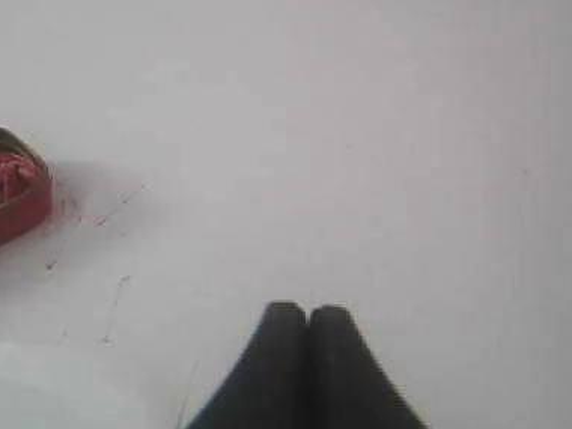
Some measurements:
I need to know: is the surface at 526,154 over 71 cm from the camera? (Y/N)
N

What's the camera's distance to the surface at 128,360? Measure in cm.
Approximately 31.6 cm.

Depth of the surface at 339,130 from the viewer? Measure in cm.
Its depth is about 43.1 cm.

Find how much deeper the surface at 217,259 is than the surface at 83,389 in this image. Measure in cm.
5.0 cm.

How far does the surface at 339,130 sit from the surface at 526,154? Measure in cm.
Around 10.6 cm, point to point.

